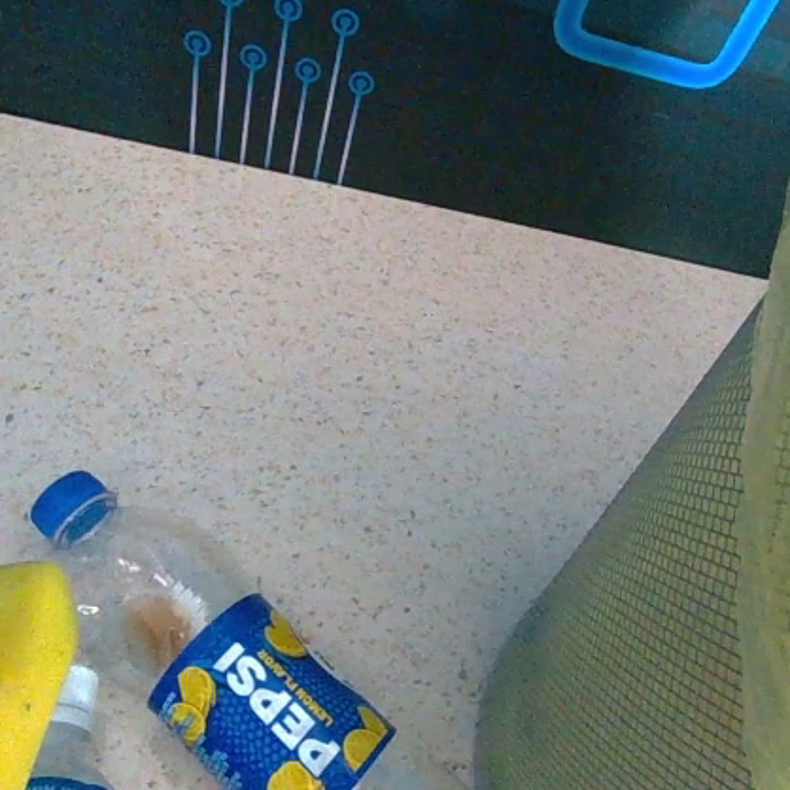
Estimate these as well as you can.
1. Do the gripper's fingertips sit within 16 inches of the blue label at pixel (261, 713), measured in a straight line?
yes
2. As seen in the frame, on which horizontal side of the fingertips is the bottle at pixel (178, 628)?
left
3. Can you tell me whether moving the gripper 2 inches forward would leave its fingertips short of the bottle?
yes
